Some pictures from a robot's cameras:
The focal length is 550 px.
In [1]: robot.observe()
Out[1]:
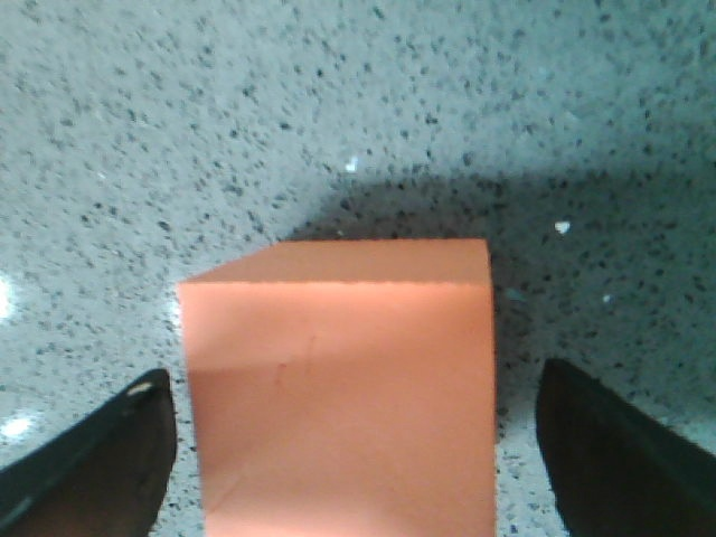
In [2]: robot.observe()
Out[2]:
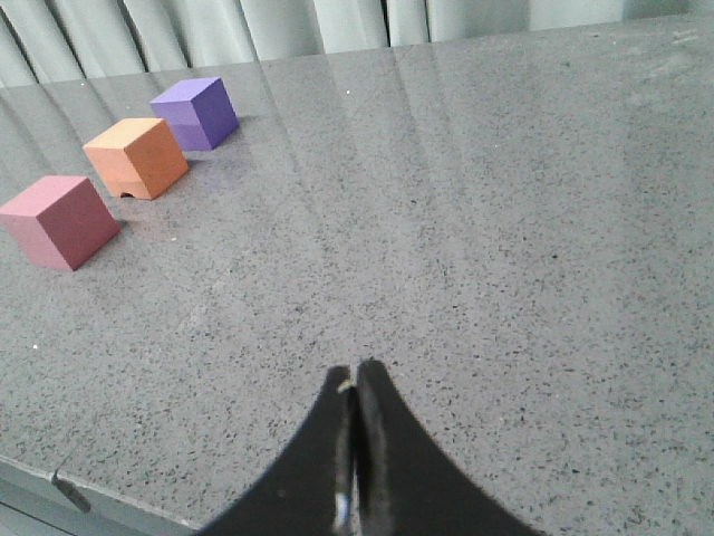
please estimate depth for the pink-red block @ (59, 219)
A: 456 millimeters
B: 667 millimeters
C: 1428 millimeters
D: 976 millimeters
A
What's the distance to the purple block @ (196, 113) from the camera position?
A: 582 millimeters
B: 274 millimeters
A
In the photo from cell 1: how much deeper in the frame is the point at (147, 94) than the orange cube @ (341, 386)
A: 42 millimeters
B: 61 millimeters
B
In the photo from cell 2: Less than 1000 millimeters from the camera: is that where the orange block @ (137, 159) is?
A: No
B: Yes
B
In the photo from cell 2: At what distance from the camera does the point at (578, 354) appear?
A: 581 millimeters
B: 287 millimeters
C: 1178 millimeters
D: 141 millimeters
B
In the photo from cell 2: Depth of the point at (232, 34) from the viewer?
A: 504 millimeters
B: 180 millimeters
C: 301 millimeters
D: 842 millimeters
D
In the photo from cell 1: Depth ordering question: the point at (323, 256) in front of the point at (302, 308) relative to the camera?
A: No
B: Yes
A
